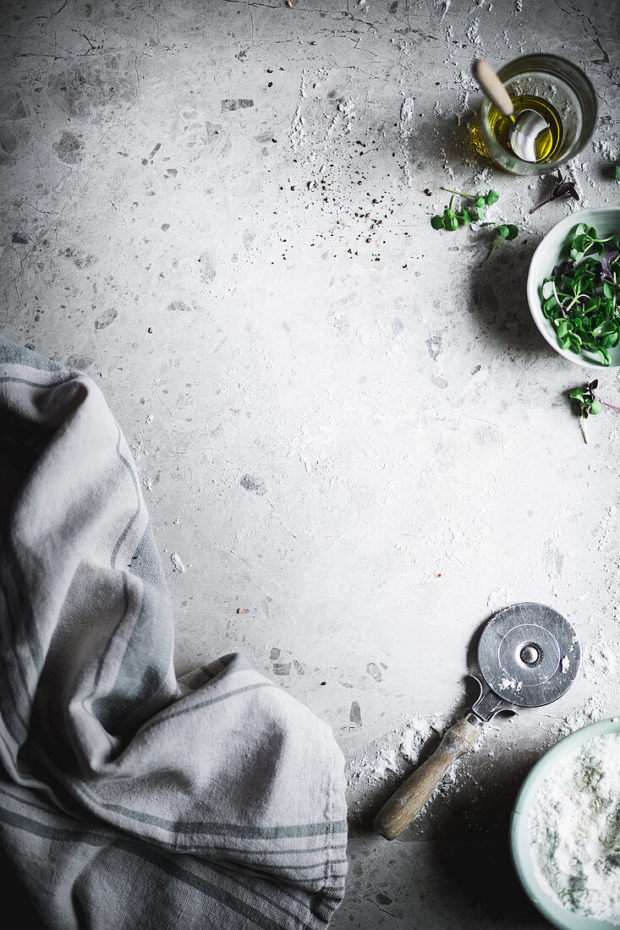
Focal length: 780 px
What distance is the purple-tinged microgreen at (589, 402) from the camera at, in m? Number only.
0.578
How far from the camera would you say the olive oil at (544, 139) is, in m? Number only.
0.587
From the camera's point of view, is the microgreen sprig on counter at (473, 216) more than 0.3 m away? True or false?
True.
